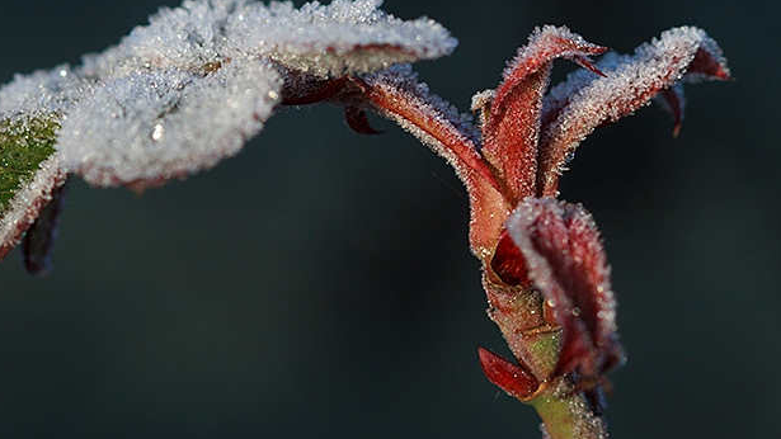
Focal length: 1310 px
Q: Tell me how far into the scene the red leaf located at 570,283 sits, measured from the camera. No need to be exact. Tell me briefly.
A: It's about 3 inches away.
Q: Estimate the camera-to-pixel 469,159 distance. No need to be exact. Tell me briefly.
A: I'd say 3 inches.
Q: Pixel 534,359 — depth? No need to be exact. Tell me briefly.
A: Looks like 3 inches.
